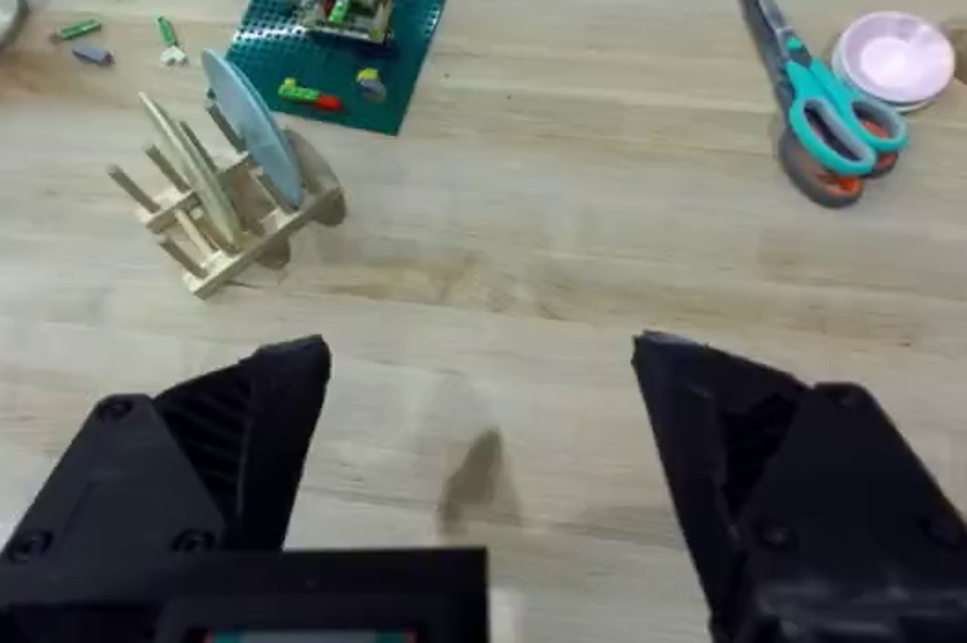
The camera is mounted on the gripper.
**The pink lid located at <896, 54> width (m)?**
0.080 metres.

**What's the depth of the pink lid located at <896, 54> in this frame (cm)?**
50.1 centimetres.

